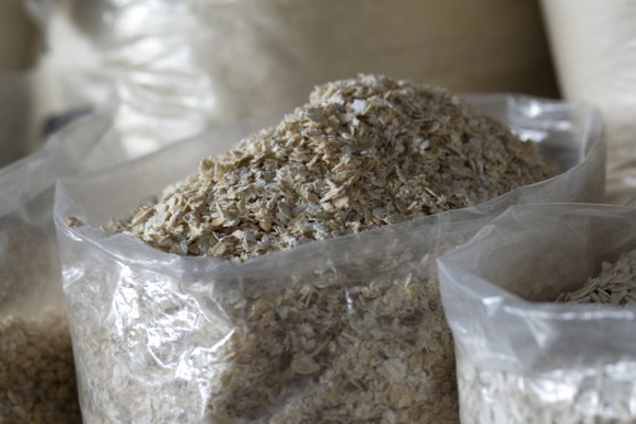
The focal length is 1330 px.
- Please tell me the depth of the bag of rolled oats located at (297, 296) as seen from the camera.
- 474 mm
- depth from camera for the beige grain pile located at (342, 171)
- 504 mm
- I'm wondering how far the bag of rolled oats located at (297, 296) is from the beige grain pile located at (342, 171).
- 56 mm
